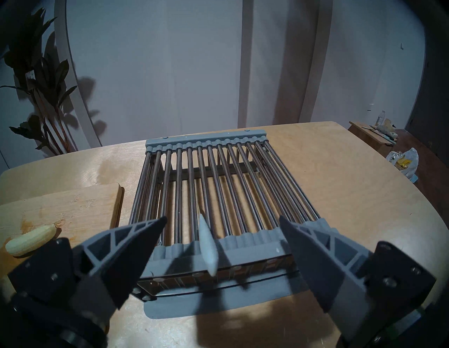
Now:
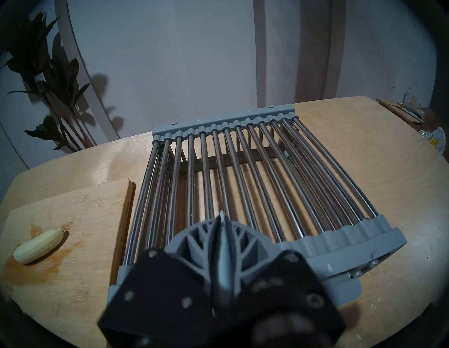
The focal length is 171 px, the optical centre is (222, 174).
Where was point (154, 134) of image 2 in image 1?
[147, 145]
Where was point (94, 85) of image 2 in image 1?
[81, 88]
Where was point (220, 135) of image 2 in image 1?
[204, 150]
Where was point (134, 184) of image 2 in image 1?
[123, 188]
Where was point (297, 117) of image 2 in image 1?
[267, 141]
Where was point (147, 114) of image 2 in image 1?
[130, 121]
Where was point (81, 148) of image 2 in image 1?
[62, 150]
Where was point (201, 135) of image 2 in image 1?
[188, 150]
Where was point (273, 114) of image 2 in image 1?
[248, 137]
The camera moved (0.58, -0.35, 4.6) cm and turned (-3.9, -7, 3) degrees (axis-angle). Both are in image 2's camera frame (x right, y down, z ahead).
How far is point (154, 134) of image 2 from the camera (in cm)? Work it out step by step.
In image 1: (147, 145)
Lens distortion: small
Without the rotation = (147, 145) rotated by (3.9, 7, -3) degrees = (168, 138)
Disparity in x = 168 - 154 = 14 px
Pixels from centre = 168 - 222 = -54 px
Depth = (focal length × move right - pixels from centre × move ahead) / disparity = (171 × 0.58 - (-54) × 4.6) / 14 = (99.18 - (-248.4)) / 14 = 347.58 / 14 = 24.8 cm
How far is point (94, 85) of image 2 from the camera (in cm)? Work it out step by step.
In image 1: (81, 88)
Lens distortion: too large to triangulate
Depth ≈ 122.6 cm
